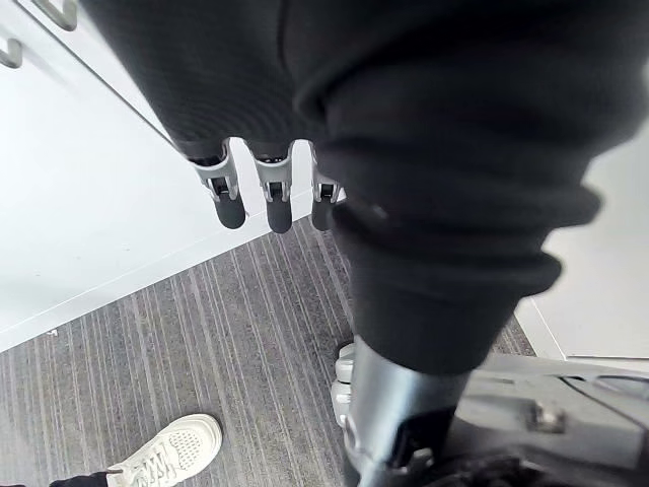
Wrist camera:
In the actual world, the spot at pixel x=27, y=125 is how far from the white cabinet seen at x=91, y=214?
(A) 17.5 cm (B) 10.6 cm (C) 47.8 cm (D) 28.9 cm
A
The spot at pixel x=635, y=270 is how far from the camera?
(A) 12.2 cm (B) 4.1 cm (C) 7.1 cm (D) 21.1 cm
D
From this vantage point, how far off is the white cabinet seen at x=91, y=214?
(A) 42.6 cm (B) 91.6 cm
A
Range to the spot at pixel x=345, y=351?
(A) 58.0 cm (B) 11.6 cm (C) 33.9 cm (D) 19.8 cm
A
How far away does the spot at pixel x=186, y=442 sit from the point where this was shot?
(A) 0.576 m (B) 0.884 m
A
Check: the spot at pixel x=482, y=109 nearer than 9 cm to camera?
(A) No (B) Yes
B
